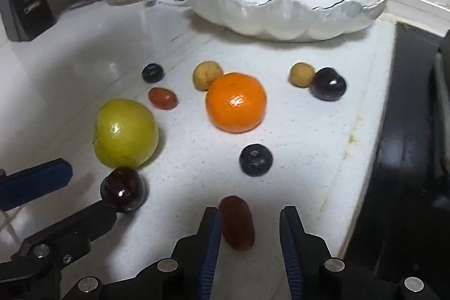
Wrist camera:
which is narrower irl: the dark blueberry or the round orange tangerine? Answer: The dark blueberry
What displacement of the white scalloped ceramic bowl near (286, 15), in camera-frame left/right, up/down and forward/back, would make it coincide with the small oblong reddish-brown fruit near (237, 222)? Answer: Left by 40 millimeters, down by 159 millimeters, back by 92 millimeters
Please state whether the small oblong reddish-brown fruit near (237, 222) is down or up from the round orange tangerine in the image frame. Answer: Down
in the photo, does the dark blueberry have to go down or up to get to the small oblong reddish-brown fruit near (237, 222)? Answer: Down
